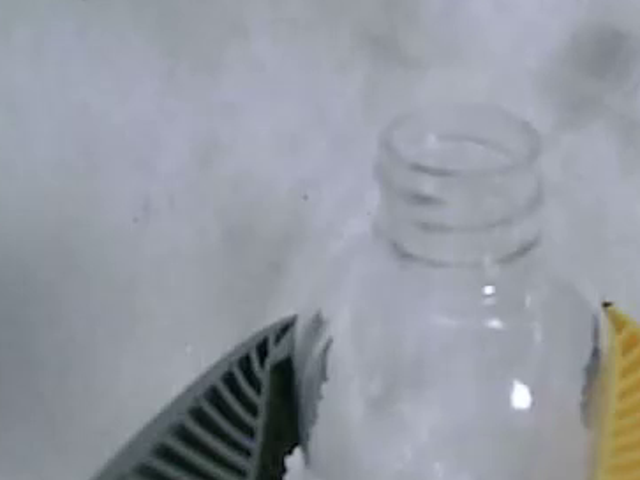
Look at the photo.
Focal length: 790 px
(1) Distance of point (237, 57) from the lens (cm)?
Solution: Roughly 16.9 centimeters.
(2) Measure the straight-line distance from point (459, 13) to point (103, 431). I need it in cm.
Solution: Roughly 12.8 centimeters.
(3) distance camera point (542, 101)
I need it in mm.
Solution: Roughly 164 millimeters.
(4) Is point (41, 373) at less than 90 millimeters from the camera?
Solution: No.
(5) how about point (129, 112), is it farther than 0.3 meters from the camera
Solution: No.
